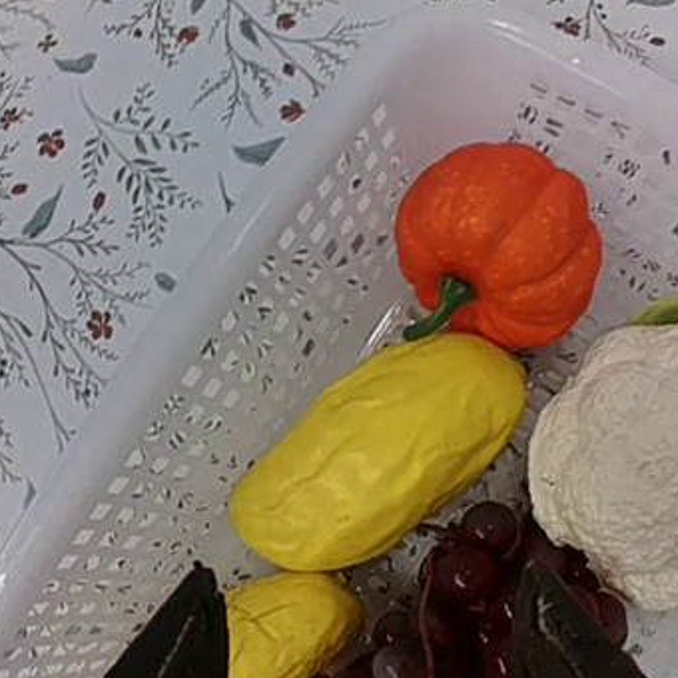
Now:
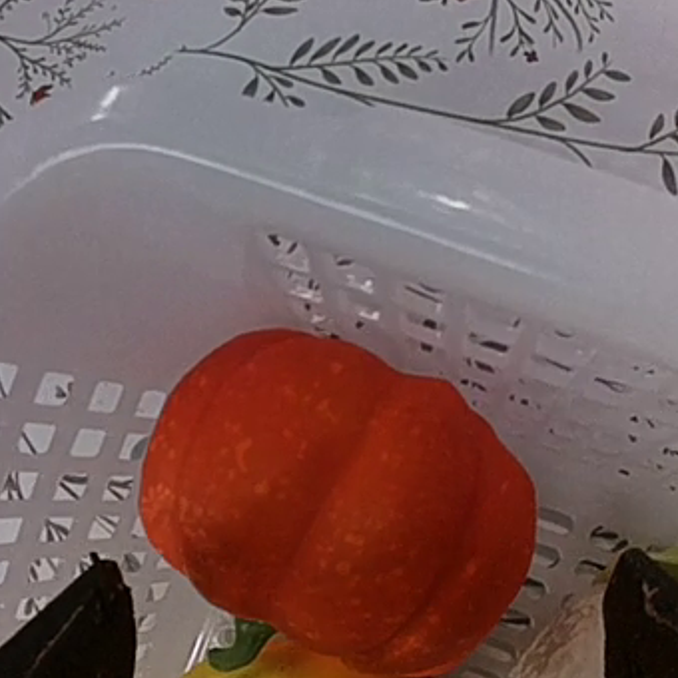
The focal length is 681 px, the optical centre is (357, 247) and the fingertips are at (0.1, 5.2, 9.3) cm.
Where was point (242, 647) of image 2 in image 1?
[439, 314]
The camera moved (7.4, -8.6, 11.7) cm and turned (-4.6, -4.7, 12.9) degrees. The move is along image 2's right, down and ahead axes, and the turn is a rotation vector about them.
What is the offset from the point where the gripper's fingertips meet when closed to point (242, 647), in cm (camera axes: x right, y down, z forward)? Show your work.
Same point in image 1: (439, 314)
Lens distortion: too large to triangulate
Estimated depth: about 12.2 cm
Right of the camera: about -2.4 cm
Down from the camera: about 8.2 cm
From the fingertips = (right, down, depth) - fingertips = (-2.4, 8.2, 12.2) - (0.1, 5.2, 9.3) = (-2.5, 3.0, 2.9) cm
Between the fingers? no
